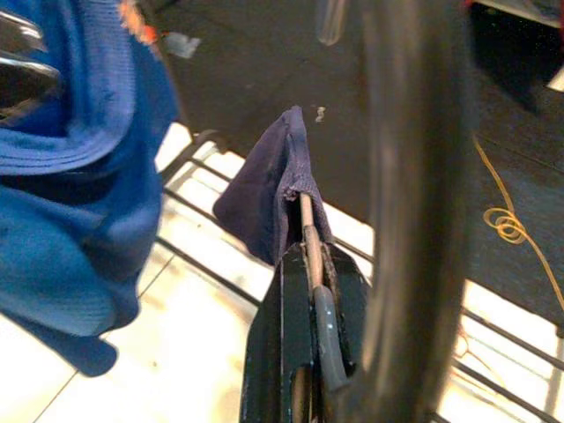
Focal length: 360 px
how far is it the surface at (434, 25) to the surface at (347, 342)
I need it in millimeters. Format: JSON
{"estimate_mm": 52}

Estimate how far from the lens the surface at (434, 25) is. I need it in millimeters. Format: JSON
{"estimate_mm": 46}

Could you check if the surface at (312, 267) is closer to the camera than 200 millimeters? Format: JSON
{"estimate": true}

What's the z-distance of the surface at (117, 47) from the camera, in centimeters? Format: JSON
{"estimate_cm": 23.0}

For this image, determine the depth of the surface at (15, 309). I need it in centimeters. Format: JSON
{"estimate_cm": 21.7}

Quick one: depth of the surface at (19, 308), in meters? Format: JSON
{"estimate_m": 0.214}

